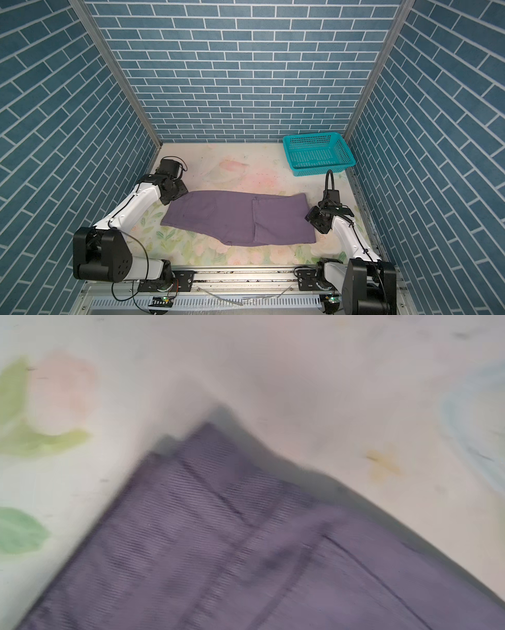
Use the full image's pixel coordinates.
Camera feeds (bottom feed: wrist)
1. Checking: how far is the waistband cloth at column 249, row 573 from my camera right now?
20.5 cm.
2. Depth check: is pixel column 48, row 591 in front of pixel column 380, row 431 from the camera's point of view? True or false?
True.
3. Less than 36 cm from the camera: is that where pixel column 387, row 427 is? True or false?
True.
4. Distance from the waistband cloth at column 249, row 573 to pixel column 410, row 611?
10.3 cm.
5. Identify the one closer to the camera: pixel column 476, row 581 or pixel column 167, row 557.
Pixel column 167, row 557.
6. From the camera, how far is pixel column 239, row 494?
20.5 cm.
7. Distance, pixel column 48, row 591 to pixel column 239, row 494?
12.0 cm.
